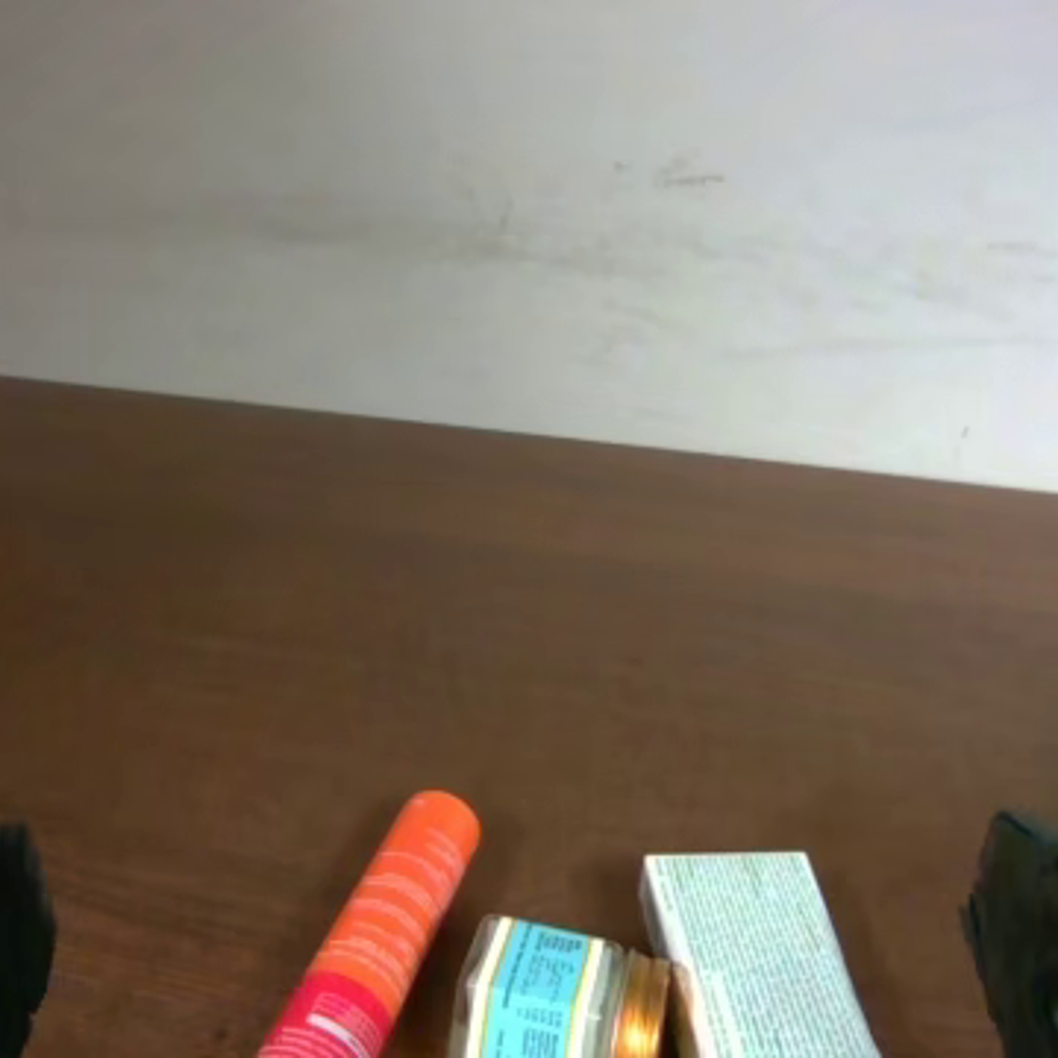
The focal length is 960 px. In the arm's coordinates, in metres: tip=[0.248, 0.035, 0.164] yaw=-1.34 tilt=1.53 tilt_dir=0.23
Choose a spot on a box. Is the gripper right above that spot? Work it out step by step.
Box: pixel (756, 956)
Where the gripper would land: below the picture
Offset right in the picture ≈ 0.070 m
Offset up in the picture ≈ 0.107 m
Picture right, in the arm's axes = (cos(yaw), sin(yaw)) = (cos(-1.34), sin(-1.34)) = (0.229, -0.973)
Picture up, in the arm's axes = (-sin(yaw), cos(yaw)) = (0.973, 0.229)
Move = offset right · picture right + offset up · picture up = 0.070 · (0.229, -0.973) + 0.107 · (0.973, 0.229) = (0.120, -0.044) m
Goal = tip + move = (0.248, 0.035) + (0.120, -0.044) = (0.368, -0.009) m
Distance to move = √(0.120² + (-0.044)²) = 0.128 m
Lined up (within 0.02 m)? 0.128 ≥ 0.02, so no
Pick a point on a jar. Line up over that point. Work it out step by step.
Jar: pixel (553, 994)
Where the gripper would land: below the picture
Offset right in the picture ≈ 0.013 m
Offset up in the picture ≈ 0.087 m
Picture right, in the arm's axes = (cos(yaw), sin(yaw)) = (cos(-1.34), sin(-1.34)) = (0.229, -0.973)
Picture up, in the arm's axes = (-sin(yaw), cos(yaw)) = (0.973, 0.229)
Move = offset right · picture right + offset up · picture up = 0.013 · (0.229, -0.973) + 0.087 · (0.973, 0.229) = (0.088, 0.007) m
Goal = tip + move = (0.248, 0.035) + (0.088, 0.007) = (0.336, 0.042) m
Distance to move = √(0.088² + 0.007²) = 0.088 m
Lined up to begin with (within 0.02 m)? 0.088 ≥ 0.02, so no
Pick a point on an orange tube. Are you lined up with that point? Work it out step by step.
Orange tube: pixel (377, 938)
Where the gripper would land: below the picture
Offset right in the picture ≈ -0.034 m
Offset up in the picture ≈ 0.109 m
Picture right, in the arm's axes = (cos(yaw), sin(yaw)) = (cos(-1.34), sin(-1.34)) = (0.229, -0.973)
Picture up, in the arm's axes = (-sin(yaw), cos(yaw)) = (0.973, 0.229)
Move = offset right · picture right + offset up · picture up = -0.034 · (0.229, -0.973) + 0.109 · (0.973, 0.229) = (0.098, 0.058) m
Goal = tip + move = (0.248, 0.035) + (0.098, 0.058) = (0.346, 0.093) m
Distance to move = √(0.098² + 0.058²) = 0.114 m
Lined up (within 0.02 m)? 0.114 ≥ 0.02, so no
